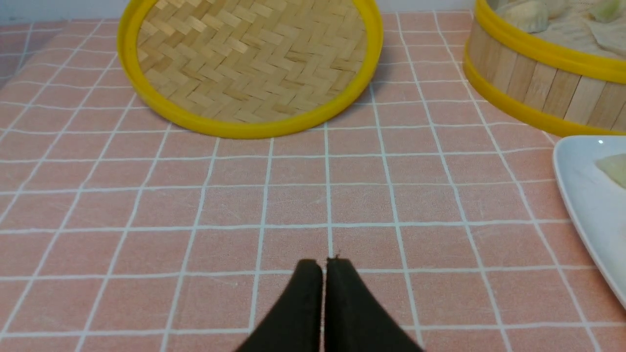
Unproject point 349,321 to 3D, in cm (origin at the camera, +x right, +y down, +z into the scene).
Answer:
(0.7, 2.7, 8.4)

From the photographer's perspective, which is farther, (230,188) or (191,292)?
(230,188)

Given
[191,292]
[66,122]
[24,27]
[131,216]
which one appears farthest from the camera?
[24,27]

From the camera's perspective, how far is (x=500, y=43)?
39.0 cm

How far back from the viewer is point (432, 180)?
343 millimetres

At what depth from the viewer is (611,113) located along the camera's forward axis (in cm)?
35.0

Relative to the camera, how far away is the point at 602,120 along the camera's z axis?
357 mm

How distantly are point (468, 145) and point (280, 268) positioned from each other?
0.651 feet

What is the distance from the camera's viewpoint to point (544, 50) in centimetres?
35.7

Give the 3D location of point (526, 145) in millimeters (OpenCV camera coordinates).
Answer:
(178, -30, 374)

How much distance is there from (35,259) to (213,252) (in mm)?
116

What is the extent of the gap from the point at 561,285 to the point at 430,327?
0.294 ft

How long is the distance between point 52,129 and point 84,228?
142 mm

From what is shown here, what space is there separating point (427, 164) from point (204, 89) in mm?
221

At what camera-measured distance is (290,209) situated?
0.322 m

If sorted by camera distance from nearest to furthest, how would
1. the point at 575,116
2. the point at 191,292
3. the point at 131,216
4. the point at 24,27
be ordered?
the point at 191,292 → the point at 131,216 → the point at 575,116 → the point at 24,27

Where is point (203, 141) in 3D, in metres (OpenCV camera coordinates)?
(-0.097, -0.035, 0.385)

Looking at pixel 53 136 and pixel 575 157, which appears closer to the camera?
pixel 575 157

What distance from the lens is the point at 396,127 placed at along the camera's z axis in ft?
1.297

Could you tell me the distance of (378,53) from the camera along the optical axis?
1.416 ft

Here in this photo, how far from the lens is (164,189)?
0.339m

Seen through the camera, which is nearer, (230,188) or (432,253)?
(432,253)

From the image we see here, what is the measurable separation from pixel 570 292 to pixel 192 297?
22.9cm
